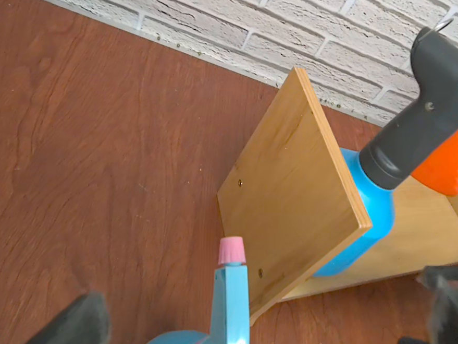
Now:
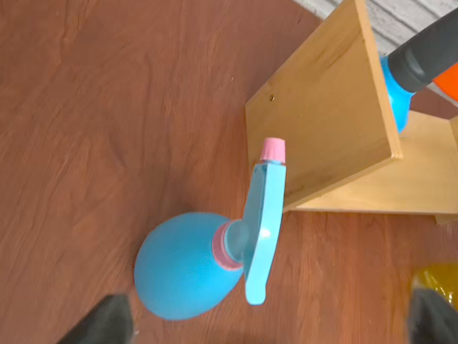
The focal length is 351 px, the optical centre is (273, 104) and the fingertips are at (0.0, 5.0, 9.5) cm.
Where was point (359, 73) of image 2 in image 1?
[313, 146]
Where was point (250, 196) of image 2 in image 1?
[214, 309]
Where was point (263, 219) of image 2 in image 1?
[229, 334]
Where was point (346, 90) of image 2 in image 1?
[305, 165]
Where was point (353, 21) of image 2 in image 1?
[299, 96]
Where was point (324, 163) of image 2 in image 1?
[300, 244]
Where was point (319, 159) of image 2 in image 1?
[294, 241]
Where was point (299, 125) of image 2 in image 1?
[269, 207]
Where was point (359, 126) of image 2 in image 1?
[324, 200]
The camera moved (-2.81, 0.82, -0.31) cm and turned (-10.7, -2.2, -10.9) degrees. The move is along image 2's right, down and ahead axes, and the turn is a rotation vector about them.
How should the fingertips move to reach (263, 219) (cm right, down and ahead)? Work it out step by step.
Match in image 1: (229, 334)
Lens distortion: small
Without the rotation = (229, 334) rotated by (10.7, 2.2, 10.9) degrees = (213, 239)
Disparity in x = 213 − 263 = -50 px
Pixels from centre = 213 − 273 = -60 px
Depth = (focal length × move right − pixels from centre × move ahead) ÷ disparity = (351 × (-2.81) − (-60) × (-0.31)) ÷ (-50) = (-986.31 − 18.6) ÷ (-50) = -1004.91 ÷ (-50) = 20.1 cm
Right of the camera ≈ -0.6 cm
Down from the camera ≈ 6.1 cm
From the fingertips = (right, down, depth) − fingertips = (-0.6, 6.1, 20.1) − (0.0, 5.0, 9.5) = (-0.6, 1.1, 10.6) cm
Would closing now pinch that exact spot? no
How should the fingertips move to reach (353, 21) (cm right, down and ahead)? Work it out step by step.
Match in image 1: (299, 96)
Lens distortion: small
Without the rotation = (299, 96) rotated by (10.7, 2.2, 10.9) degrees = (321, 36)
Disparity in x = 321 − 353 = -32 px
Pixels from centre = 321 − 273 = 48 px
Depth = (focal length × move right − pixels from centre × move ahead) ÷ disparity = (351 × (-2.81) − 48 × (-0.31)) ÷ (-32) = (-986.31 − (-14.88)) ÷ (-32) = -971.43 ÷ (-32) = 30.4 cm
Right of the camera ≈ 6.9 cm
Down from the camera ≈ -6.7 cm
From the fingertips = (right, down, depth) − fingertips = (6.9, -6.7, 30.4) − (0.0, 5.0, 9.5) = (6.9, -11.7, 20.9) cm
Would closing now pinch that exact spot? no
